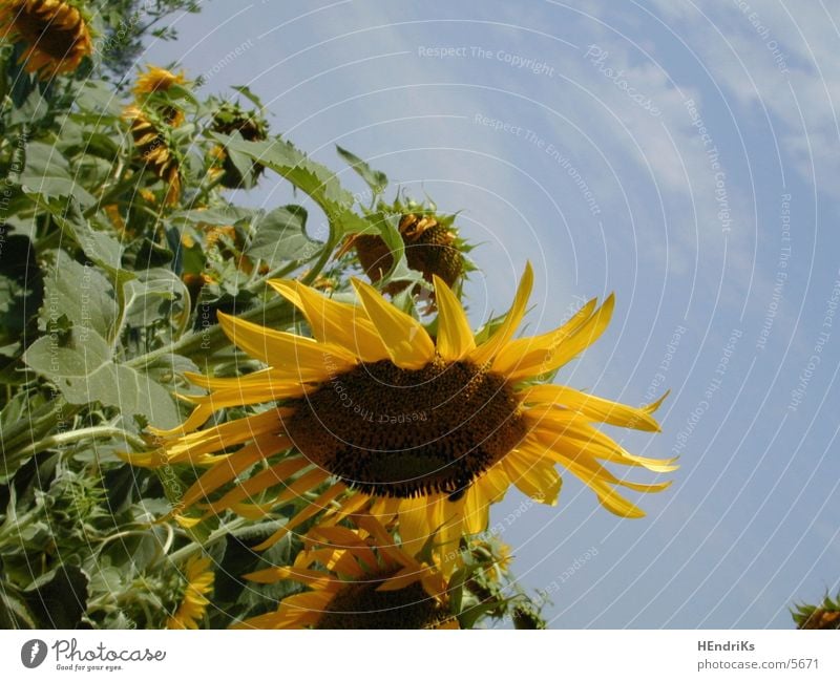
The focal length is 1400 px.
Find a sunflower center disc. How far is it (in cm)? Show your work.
Location: (408, 427)
Edge pixels: (289, 431), (522, 423)
Size in pixels = sqrt((522 - 289)^2 + (431 - 423)^2) = 233 px
Real size ≈ 11.1 cm
Depth = focal length * real size / size in pixels = 1400 * 11.1 / 233 = 66.7 cm
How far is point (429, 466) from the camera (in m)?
0.669
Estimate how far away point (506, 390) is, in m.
0.675
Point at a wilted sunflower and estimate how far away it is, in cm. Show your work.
Location: (406, 417)
Edge pixels: (129, 459), (658, 404)
Size in pixels = sqrt((658 - 129)^2 + (459 - 404)^2) = 532 px
Real size ≈ 25.6 cm
Depth = focal length * real size / size in pixels = 1400 * 25.6 / 532 = 67.4 cm
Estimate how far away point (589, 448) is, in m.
0.689
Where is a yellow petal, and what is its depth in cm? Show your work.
Location: (589, 440)
Edge pixels: (527, 416), (673, 470)
Size in pixels = sqrt((673 - 527)^2 + (470 - 416)^2) = 156 px
Real size ≈ 7.7 cm
Depth = focal length * real size / size in pixels = 1400 * 7.7 / 156 = 69.1 cm
